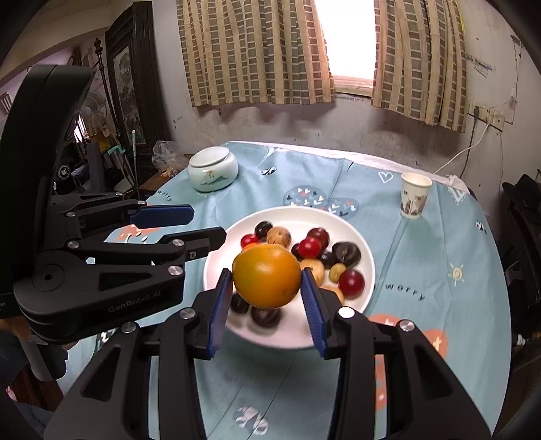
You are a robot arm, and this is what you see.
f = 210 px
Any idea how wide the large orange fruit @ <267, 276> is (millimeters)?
38mm
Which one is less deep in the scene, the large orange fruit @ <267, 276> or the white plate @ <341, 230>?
the large orange fruit
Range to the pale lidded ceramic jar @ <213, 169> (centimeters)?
48.0cm
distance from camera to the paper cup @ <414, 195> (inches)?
13.2in
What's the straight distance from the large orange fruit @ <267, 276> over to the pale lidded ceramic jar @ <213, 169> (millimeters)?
427mm
